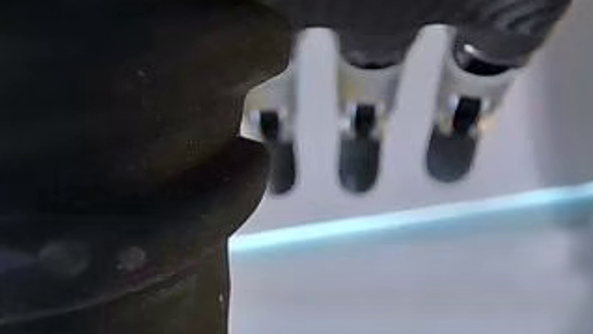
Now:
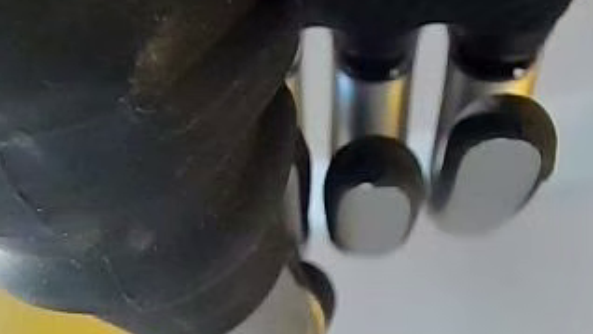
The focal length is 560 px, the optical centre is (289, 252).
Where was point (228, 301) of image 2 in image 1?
on the gripper
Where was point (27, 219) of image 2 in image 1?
on the gripper
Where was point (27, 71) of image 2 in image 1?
on the gripper
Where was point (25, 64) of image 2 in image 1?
on the gripper
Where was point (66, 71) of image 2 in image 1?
on the gripper
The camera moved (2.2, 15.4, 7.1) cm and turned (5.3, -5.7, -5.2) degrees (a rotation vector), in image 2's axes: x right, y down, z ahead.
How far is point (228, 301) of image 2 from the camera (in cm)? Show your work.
Same point in image 1: it moves with the camera, so can't triangulate
Depth ≈ 7.9 cm
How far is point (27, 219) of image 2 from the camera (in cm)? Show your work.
Same point in image 1: it moves with the camera, so can't triangulate
Depth ≈ 6.2 cm
